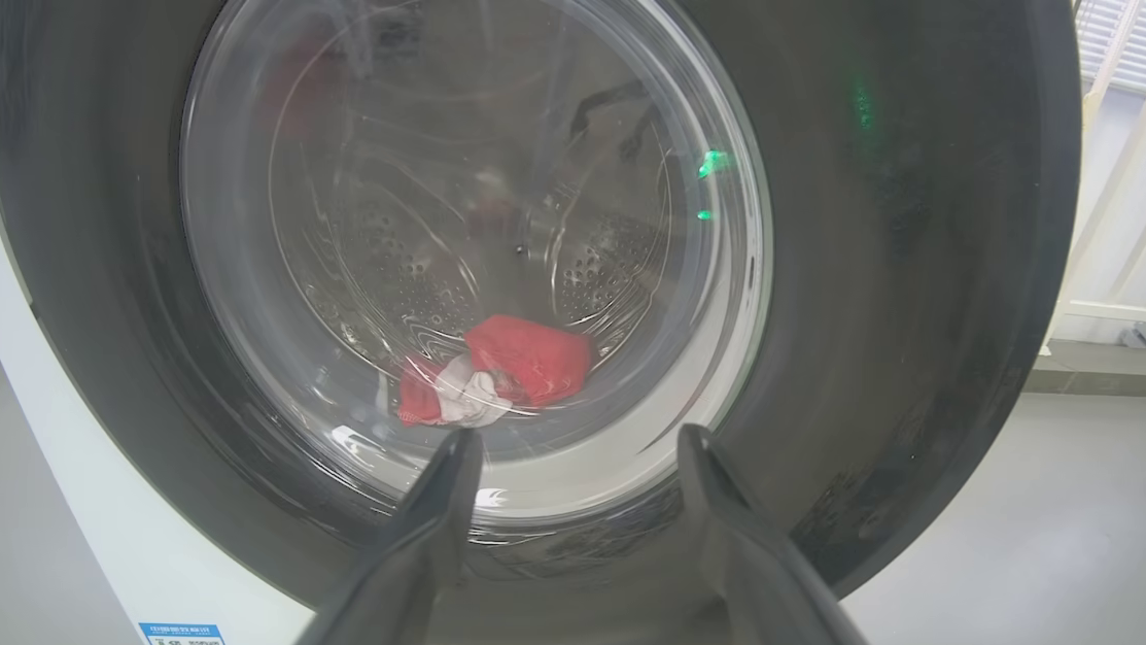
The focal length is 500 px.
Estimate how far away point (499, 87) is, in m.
0.294
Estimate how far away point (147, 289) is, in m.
0.270
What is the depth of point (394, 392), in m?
0.373
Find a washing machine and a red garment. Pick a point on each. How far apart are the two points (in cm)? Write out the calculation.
Washing machine: at (265, 187), depth ≈ 29.4 cm
Red garment: at (534, 357), depth ≈ 40.2 cm
Difference across the image ≈ 18.3 cm
Depth difference = 40.2 − 29.4 = 10.8 cm
Straight-line distance = √(difference across the image² + depth difference²) = √(18.3² + 10.8²) = 21.2 cm
